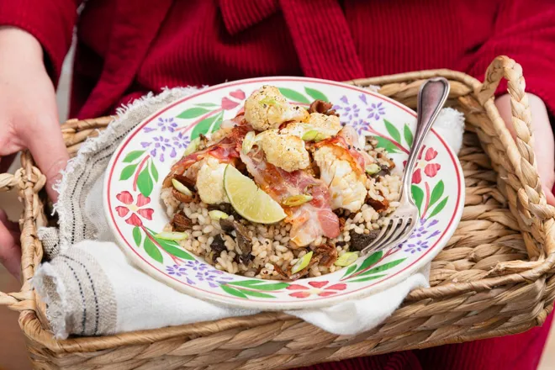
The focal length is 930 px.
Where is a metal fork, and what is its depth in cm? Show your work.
Position in the image: (407, 205)
Opposite edges: (388, 245), (439, 77)
Size in the image = sqrt((439 - 388)**2 + (245 - 77)**2) = 176 px
Physical size ~ 13.5 cm
Distance from the camera = focal length * physical size / size in the image = 930 * 13.5 / 176 = 71.3 cm
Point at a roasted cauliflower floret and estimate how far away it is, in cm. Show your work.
Position in the image: (340, 179)
Opposite edges: (320, 147), (358, 209)
Size in the image = sqrt((358 - 320)**2 + (209 - 147)**2) = 73 px
Physical size ~ 5.2 cm
Distance from the camera = focal length * physical size / size in the image = 930 * 5.2 / 73 = 66.2 cm
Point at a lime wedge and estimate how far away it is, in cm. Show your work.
Position in the image: (251, 198)
Opposite edges: (224, 174), (277, 221)
Size in the image = sqrt((277 - 224)**2 + (221 - 174)**2) = 71 px
Physical size ~ 5.0 cm
Distance from the camera = focal length * physical size / size in the image = 930 * 5.0 / 71 = 65.5 cm
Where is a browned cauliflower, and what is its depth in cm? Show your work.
Position in the image: (271, 109)
Opposite edges: (245, 106), (309, 114)
Size in the image = sqrt((309 - 245)**2 + (114 - 106)**2) = 64 px
Physical size ~ 4.7 cm
Distance from the camera = focal length * physical size / size in the image = 930 * 4.7 / 64 = 68.3 cm
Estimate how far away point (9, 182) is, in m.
0.716
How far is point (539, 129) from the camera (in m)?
0.792
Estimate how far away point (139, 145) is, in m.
0.750
